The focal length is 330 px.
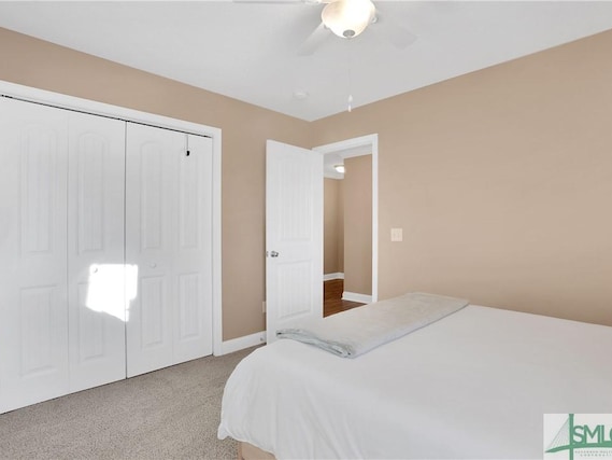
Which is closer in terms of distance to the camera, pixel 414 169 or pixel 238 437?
pixel 238 437

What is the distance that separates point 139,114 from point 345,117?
2.08 meters

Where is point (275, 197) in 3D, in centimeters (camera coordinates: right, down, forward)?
(-32, -34, 350)

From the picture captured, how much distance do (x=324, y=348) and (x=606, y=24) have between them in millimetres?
2678

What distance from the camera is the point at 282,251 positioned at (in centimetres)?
355

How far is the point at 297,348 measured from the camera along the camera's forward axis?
149 centimetres

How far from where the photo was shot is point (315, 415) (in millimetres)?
1165

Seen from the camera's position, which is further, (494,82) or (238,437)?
(494,82)

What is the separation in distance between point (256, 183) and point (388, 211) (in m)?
1.41

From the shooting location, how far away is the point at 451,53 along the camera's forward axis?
2426mm

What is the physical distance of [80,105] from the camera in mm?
2429

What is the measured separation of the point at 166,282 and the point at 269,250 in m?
1.03

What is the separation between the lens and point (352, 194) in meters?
5.57

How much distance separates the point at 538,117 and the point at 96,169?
10.9 feet

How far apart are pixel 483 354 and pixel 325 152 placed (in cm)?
301

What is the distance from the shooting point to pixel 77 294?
8.07 feet

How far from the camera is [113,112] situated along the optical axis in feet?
8.47

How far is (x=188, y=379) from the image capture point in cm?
265

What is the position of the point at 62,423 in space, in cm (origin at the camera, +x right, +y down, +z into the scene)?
(-151, 120, 205)

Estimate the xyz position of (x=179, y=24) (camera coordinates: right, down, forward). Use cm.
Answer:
(-81, -131, 211)

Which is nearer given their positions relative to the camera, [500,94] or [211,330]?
[500,94]

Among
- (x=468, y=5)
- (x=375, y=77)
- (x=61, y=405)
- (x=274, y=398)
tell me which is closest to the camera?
(x=274, y=398)

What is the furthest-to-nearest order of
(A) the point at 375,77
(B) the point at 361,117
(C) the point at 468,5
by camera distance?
(B) the point at 361,117
(A) the point at 375,77
(C) the point at 468,5
